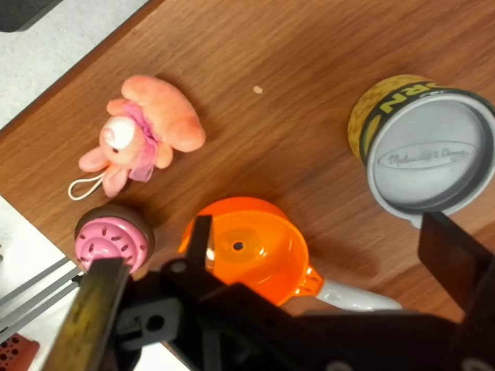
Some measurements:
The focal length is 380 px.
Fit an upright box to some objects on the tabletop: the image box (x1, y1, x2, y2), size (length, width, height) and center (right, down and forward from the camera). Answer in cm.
- pink plush squirrel toy: [68, 75, 205, 201]; [9.9, 4.9, 3.4]; [-7.5, -2.5, 23.1] cm

